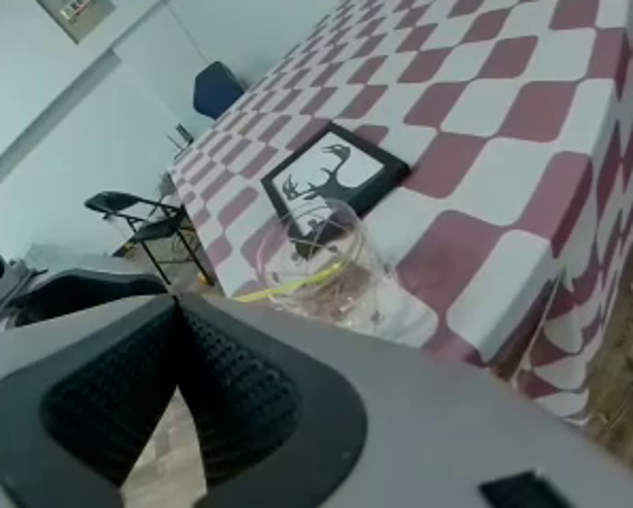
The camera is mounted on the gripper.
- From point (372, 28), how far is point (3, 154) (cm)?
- around 282 centimetres
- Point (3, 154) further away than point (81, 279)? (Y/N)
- Y
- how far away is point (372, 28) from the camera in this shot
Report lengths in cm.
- around 68 centimetres
